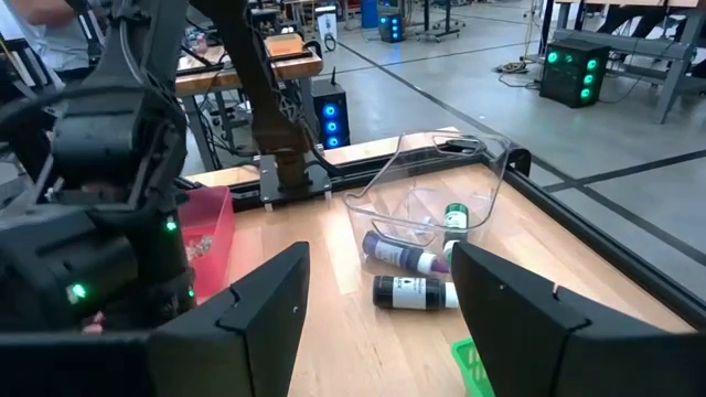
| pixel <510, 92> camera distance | 354.0cm. |
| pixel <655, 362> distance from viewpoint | 4.5cm. |
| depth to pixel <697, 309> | 36.1cm. |
